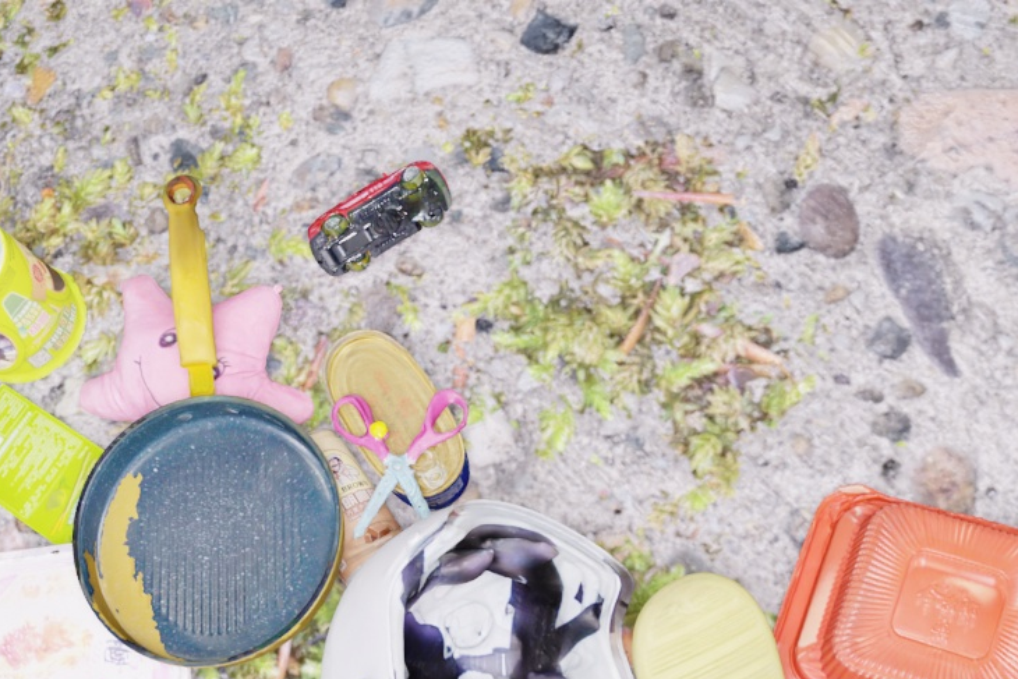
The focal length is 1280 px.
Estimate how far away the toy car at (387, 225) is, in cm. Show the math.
Edges: (313, 256), (445, 179)
Physical size ≈ 12.2 cm
Size in pixels = √((445 - 313)² + (256 - 179)²) = 153 px
Depth = focal length × physical size / size in pixels = 1280 × 12.2 / 153 = 102.1 cm
